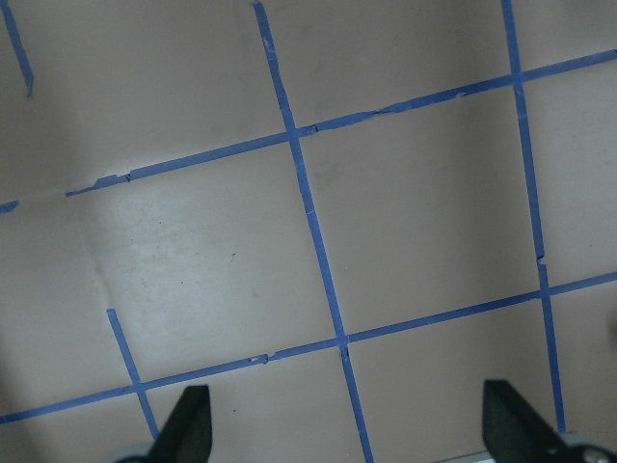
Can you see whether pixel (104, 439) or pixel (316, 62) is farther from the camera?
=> Pixel (104, 439).
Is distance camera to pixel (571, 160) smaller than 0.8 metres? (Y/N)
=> Y.
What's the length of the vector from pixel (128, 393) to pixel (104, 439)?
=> 0.072 metres.
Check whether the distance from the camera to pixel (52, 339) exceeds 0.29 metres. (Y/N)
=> Y.
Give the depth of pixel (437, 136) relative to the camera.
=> 0.462 metres.
